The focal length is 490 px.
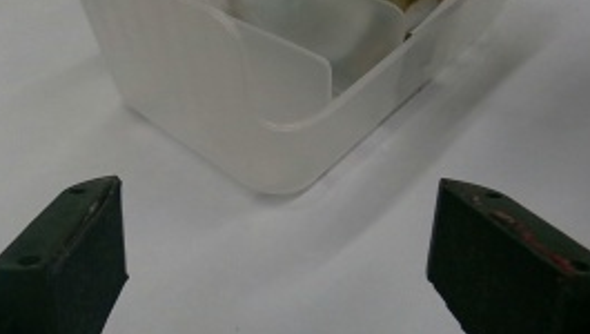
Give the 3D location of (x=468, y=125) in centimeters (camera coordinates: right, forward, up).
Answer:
(8.7, 26.1, 2.1)

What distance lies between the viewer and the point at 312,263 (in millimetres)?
199

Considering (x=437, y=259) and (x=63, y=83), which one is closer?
(x=437, y=259)

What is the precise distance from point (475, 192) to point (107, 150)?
0.636 feet

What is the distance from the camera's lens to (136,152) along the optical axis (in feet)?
0.787

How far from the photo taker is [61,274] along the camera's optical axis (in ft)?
0.221

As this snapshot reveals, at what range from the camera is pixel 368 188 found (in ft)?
0.751

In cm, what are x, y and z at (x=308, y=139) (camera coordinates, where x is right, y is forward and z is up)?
(0.5, 19.1, 1.1)

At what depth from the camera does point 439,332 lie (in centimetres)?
18.1

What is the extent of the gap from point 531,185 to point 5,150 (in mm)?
259

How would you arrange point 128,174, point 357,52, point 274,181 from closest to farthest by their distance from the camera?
point 274,181 < point 128,174 < point 357,52

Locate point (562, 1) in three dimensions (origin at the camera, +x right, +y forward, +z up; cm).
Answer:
(17.8, 35.4, 11.2)

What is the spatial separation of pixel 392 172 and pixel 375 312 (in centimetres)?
7.5

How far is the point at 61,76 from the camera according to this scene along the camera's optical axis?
283mm

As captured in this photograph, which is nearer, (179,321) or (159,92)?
(179,321)

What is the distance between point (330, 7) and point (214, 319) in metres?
0.163

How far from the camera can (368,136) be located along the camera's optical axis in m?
0.253

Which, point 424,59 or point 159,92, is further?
point 424,59

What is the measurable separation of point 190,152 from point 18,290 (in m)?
0.179

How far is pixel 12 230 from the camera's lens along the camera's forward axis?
0.202 m

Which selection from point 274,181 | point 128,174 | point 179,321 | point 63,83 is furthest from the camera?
point 63,83

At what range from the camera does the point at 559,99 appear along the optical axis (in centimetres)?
27.9

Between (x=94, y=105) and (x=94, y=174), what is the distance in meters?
0.056
